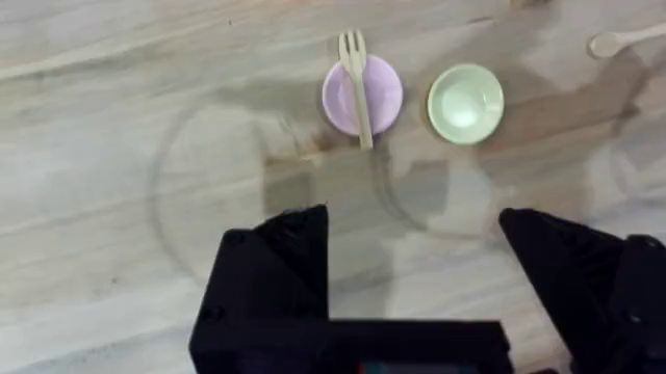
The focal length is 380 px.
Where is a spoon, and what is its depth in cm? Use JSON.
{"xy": [609, 43], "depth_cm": 39.7}
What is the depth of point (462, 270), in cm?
41.9
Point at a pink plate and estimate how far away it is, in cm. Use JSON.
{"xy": [382, 83], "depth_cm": 37.4}
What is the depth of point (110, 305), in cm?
38.4
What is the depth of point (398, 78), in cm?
37.2
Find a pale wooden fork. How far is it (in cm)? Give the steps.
Position in the image: (350, 43)
Endpoints: (350, 30), (362, 148)
Span in the image = √((362 - 350)² + (148 - 30)²) = 119 px
Actual span ≈ 11.2 cm
Distance = focal length · actual span / span in the image = 380 · 11.2 / 119 = 35.8 cm
